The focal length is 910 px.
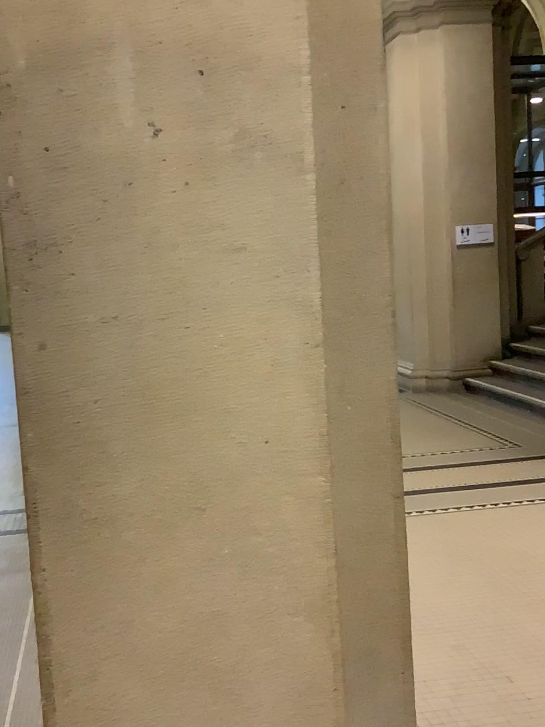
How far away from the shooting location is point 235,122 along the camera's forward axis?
1.54m

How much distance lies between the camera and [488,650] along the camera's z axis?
12.0ft

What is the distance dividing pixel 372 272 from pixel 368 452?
0.35 m

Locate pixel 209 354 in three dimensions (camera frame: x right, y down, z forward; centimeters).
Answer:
(-11, -2, 157)

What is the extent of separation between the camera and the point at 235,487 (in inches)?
63.2

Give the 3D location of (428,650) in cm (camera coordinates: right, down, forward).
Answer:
(62, 114, 371)

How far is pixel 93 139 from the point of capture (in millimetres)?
1498

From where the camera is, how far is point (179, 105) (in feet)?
4.97

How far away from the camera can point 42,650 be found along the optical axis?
1568 mm

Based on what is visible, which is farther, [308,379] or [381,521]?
[381,521]

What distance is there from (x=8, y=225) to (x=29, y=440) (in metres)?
0.37

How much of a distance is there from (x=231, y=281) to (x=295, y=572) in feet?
1.74

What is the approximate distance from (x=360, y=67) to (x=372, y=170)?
0.20m

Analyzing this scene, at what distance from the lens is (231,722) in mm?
1649

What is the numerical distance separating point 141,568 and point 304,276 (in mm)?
580

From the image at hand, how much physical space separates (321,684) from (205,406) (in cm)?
56

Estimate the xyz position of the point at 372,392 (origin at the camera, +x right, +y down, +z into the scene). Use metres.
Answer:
(0.19, 0.06, 1.79)

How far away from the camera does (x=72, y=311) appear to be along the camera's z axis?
1.52m

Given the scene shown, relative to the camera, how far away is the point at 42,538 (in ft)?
5.09
